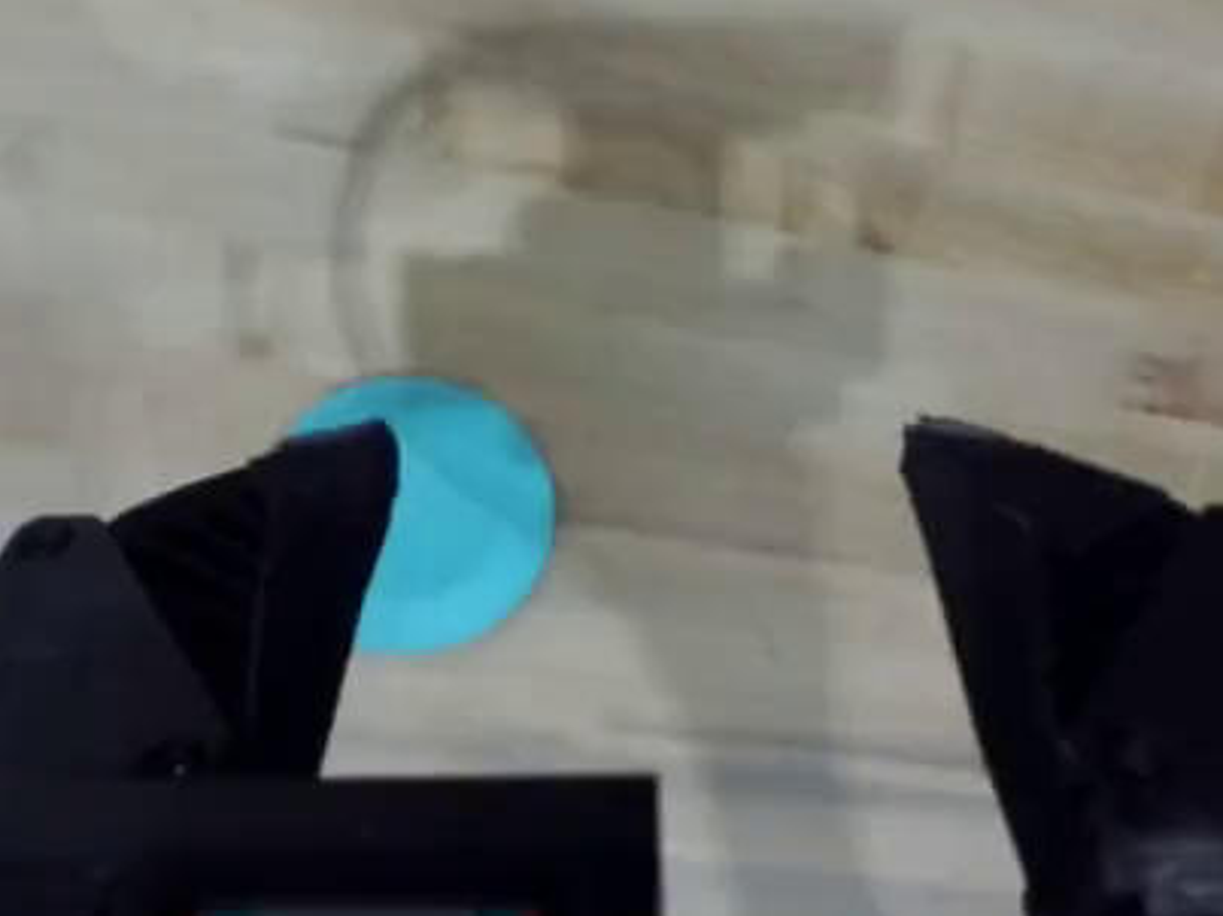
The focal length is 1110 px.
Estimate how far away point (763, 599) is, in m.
0.48
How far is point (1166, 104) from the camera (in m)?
0.47
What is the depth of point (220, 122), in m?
0.41
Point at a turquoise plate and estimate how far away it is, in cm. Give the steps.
Pixel: (441, 511)
Edges: (397, 377), (476, 638)
Apparent size = √((476 − 397)² + (638 − 377)²) = 273 px
True size ≈ 11.3 cm
Distance from the camera = focal length × true size / apparent size = 1110 × 11.3 / 273 = 45.9 cm
